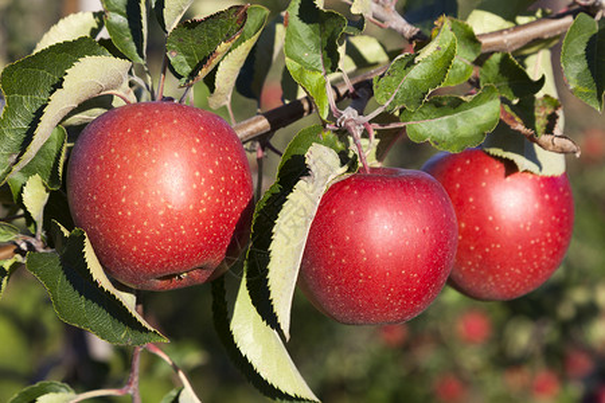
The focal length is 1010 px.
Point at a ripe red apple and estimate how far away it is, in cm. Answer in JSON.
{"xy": [160, 194], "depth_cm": 38.9}
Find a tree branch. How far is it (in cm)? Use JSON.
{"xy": [342, 92], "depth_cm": 45.7}
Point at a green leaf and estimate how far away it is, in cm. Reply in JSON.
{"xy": [280, 227], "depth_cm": 37.2}
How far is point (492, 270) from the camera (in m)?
0.495
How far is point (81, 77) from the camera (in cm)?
38.8
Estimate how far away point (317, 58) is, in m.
0.416
